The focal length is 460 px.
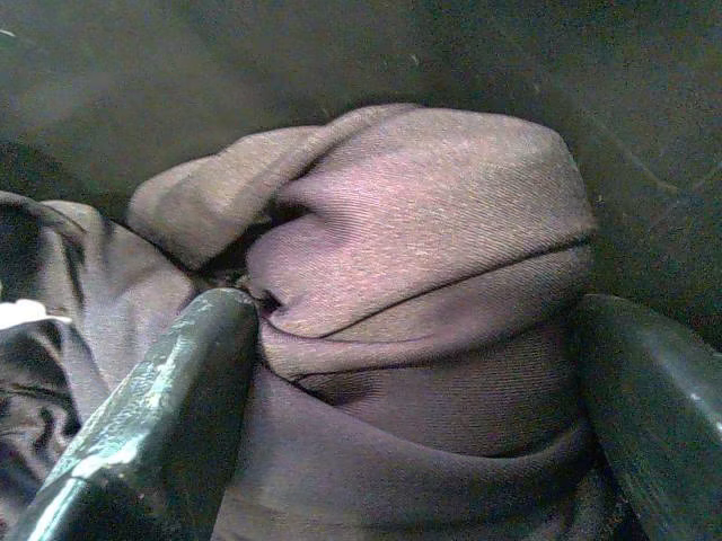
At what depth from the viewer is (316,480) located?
0.268 feet

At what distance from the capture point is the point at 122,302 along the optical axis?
113 millimetres

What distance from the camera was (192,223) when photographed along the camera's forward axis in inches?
4.85

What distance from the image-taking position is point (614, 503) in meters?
0.088

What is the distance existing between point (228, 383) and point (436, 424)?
0.124ft

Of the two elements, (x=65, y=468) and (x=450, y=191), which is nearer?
(x=65, y=468)

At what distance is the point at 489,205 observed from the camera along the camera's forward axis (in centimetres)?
8.0

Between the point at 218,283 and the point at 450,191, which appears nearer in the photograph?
the point at 450,191

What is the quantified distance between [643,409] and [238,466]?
0.070 metres

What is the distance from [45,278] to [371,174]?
3.89 inches

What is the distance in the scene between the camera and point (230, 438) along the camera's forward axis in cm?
8.2

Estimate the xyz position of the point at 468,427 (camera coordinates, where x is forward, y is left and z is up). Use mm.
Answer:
(83, -19, -29)

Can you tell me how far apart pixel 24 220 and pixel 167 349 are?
0.292ft

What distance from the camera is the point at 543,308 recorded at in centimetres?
8.2

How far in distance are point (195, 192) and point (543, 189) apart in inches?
3.47

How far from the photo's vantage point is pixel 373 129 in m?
0.096

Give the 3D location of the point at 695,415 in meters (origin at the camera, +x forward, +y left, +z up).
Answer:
(0.063, -0.045, -0.020)

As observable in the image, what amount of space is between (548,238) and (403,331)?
0.031 m

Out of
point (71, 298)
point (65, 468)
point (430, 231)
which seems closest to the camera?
point (65, 468)

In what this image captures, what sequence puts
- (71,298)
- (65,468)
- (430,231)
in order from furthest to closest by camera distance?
(71,298) → (430,231) → (65,468)

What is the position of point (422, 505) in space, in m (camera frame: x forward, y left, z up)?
(0.081, -0.010, -0.042)

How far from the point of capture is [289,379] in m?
0.090
